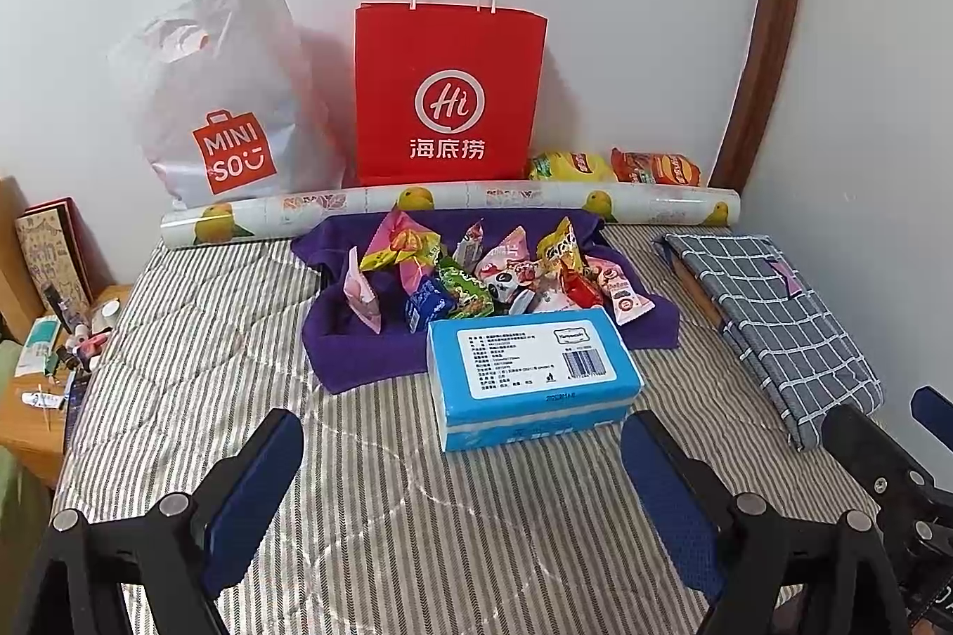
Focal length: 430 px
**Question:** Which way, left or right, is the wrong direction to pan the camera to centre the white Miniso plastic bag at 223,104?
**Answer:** right

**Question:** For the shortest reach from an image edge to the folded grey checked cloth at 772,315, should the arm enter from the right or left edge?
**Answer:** right

